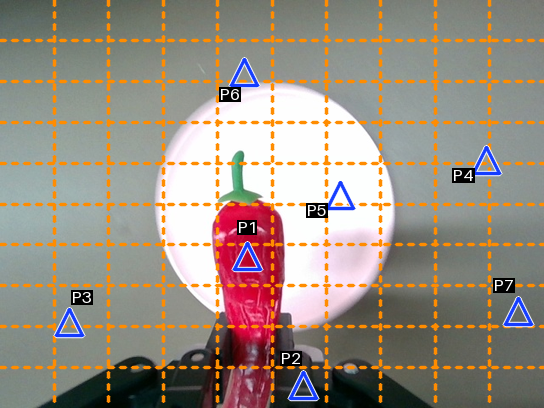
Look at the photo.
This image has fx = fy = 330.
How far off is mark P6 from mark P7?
That's roughly 28.8 cm.
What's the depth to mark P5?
Approximately 26.1 cm.
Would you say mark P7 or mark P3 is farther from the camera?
Mark P3.
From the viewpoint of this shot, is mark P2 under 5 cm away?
no
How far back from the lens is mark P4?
Close to 24.2 cm.
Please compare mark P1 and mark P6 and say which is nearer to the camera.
That would be mark P1.
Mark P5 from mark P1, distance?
roughly 14.8 cm
